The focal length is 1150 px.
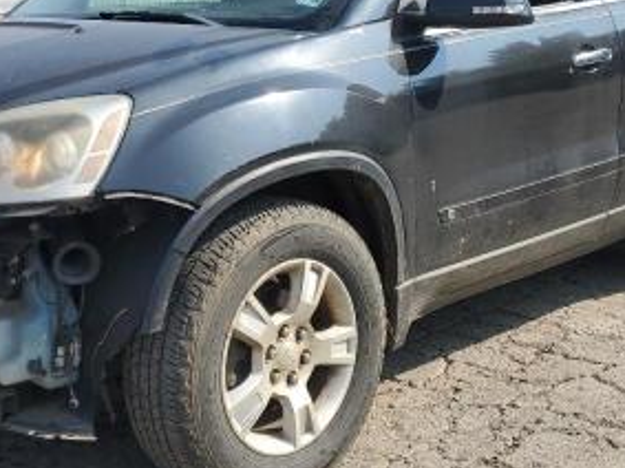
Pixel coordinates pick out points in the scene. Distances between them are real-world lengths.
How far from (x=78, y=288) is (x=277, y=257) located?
1.82 ft

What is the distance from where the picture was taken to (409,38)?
143 inches

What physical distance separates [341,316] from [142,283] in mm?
731

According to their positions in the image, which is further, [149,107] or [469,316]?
[469,316]

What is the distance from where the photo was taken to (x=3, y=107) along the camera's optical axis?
9.47ft

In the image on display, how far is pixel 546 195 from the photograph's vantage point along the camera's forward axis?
164 inches

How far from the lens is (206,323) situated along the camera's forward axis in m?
3.01

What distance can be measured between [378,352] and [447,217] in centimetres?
53

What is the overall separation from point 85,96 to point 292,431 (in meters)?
1.14

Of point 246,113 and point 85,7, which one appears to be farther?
point 85,7

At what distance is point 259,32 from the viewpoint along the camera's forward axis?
3458 mm

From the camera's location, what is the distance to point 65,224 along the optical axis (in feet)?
9.65

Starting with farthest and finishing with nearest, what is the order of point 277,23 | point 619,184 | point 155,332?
point 619,184 → point 277,23 → point 155,332

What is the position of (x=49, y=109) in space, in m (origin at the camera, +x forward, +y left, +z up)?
(2.90, 0.67, 0.32)

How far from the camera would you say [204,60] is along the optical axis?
318cm

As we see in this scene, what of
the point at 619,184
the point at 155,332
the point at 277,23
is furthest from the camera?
the point at 619,184

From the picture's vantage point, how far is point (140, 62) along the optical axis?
316cm

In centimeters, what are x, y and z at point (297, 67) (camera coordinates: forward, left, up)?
(331, 5, 48)

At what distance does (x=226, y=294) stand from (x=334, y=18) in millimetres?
985

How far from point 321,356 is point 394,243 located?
0.45 metres

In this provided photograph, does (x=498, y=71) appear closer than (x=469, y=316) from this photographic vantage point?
Yes

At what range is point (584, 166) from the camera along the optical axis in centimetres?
433

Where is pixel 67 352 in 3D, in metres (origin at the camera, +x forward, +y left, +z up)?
(2.95, 0.63, -0.31)
